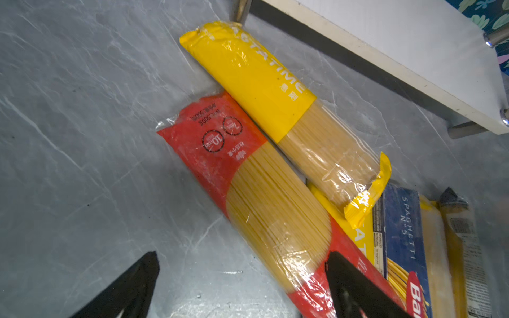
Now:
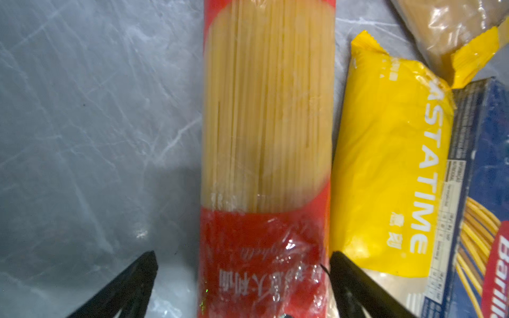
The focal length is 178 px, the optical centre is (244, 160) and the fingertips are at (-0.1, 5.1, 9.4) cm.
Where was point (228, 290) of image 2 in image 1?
out of view
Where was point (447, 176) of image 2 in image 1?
[375, 243]
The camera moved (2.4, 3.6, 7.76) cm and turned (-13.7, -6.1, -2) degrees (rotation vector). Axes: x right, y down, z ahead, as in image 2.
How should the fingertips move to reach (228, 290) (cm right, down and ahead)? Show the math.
In image 1: out of view, so can't triangulate
Estimated depth: about 8.9 cm
Right of the camera: about -0.8 cm
Down from the camera: about 6.1 cm
Offset = (right, down, depth) - fingertips = (-0.8, 6.1, 8.9) - (-0.1, 5.1, 9.4) = (-0.7, 1.0, -0.5) cm
Between the fingers? yes
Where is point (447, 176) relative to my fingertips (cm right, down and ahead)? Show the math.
In image 1: (375, 243)
Lens distortion: small
Corrected for the turn = (375, 243) rotated by (13.7, 6.1, 2) degrees = (391, 205)
Disparity in x = 391 - 447 = -56 px
Pixels from centre = 391 - 244 = 147 px
Depth = (focal length * move right - pixels from centre * move ahead) / disparity = (178 * 2.4 - 147 * 7.76) / (-56) = (427.2 - 1140.72) / (-56) = -713.52 / (-56) = 12.7 cm
Right of the camera: about 14.6 cm
Down from the camera: about 1.0 cm
Offset = (right, down, depth) - fingertips = (14.6, 1.0, 12.7) - (-0.1, 5.1, 9.4) = (14.7, -4.1, 3.3) cm
Between the fingers? no
